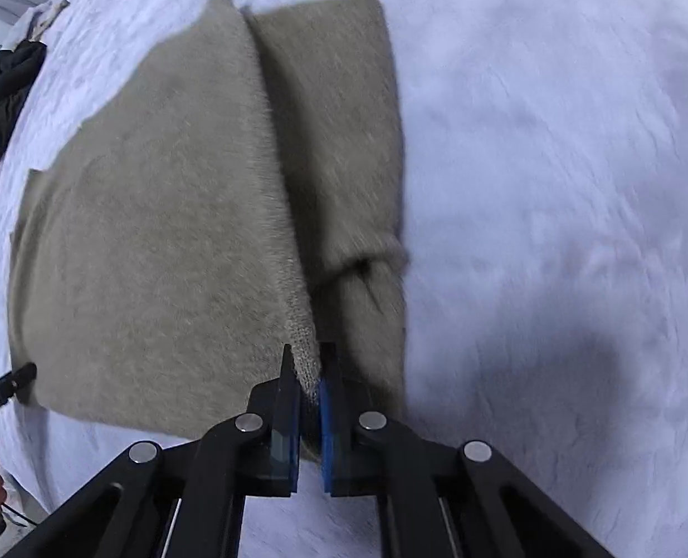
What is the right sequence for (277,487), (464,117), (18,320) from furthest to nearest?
1. (18,320)
2. (464,117)
3. (277,487)

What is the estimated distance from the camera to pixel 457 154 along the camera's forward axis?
131 millimetres

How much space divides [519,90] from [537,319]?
0.10 m

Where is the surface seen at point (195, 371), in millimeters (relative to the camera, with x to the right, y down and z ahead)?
(-71, 46, 152)

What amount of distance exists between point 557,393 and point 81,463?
0.33m

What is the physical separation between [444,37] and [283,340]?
167 millimetres

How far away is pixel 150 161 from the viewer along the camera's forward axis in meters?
0.18

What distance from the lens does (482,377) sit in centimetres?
11.3

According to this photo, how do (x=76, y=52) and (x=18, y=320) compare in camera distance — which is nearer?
(x=18, y=320)

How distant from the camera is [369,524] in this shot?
11.6 cm

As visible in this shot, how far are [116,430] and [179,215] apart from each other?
0.499 ft

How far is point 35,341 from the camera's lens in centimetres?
23.3

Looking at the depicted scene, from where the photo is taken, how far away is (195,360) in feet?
0.50

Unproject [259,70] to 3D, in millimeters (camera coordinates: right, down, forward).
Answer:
(-41, -107, 149)

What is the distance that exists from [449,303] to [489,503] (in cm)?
7.9

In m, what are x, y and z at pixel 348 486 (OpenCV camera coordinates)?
(0.002, 0.047, 0.068)

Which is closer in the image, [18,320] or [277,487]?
[277,487]

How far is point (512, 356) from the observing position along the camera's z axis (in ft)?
0.36

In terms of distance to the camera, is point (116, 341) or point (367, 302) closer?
point (367, 302)

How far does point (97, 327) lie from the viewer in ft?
0.61

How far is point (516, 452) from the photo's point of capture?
103 mm

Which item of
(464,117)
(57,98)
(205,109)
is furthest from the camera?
(57,98)

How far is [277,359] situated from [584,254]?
0.13m
